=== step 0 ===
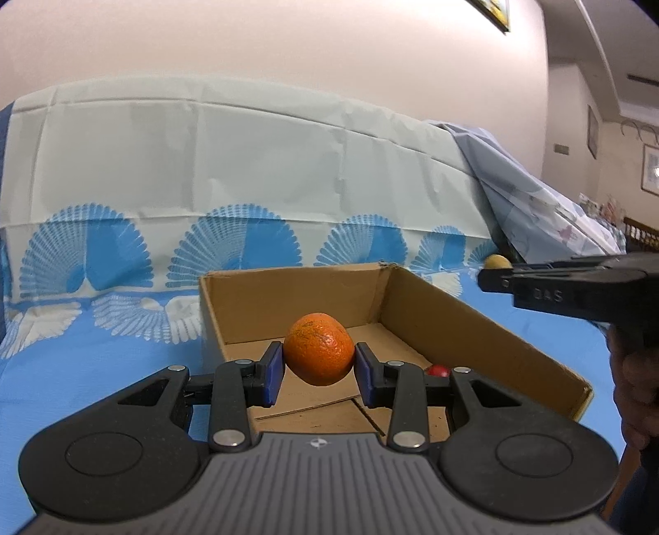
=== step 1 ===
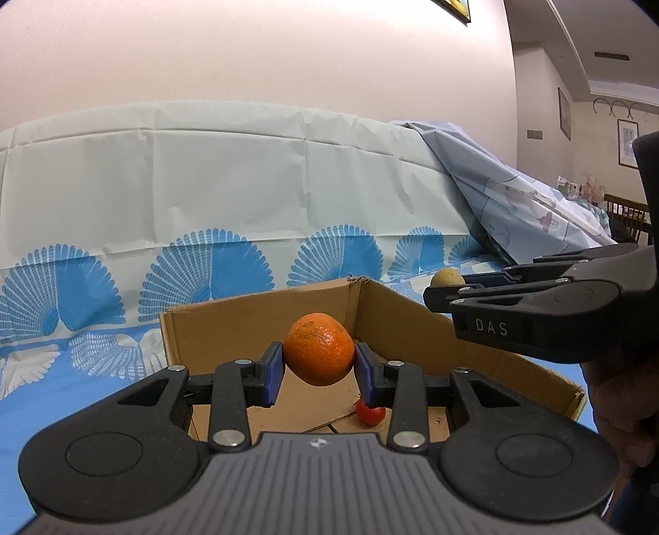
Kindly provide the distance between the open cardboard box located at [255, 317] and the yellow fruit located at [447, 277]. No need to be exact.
0.24 m
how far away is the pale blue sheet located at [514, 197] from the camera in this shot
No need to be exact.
0.82 m
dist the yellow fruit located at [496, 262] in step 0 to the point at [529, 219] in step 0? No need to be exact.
0.85 m
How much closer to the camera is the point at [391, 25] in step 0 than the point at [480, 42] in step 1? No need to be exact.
0.43 m
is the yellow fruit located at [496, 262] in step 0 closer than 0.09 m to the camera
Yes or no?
no
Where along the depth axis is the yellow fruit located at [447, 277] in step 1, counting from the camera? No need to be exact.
0.21 m
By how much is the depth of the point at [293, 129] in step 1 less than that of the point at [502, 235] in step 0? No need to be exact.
0.40 m
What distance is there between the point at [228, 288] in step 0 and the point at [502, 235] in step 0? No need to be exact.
1.05 m
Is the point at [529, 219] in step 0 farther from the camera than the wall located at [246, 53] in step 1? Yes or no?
yes
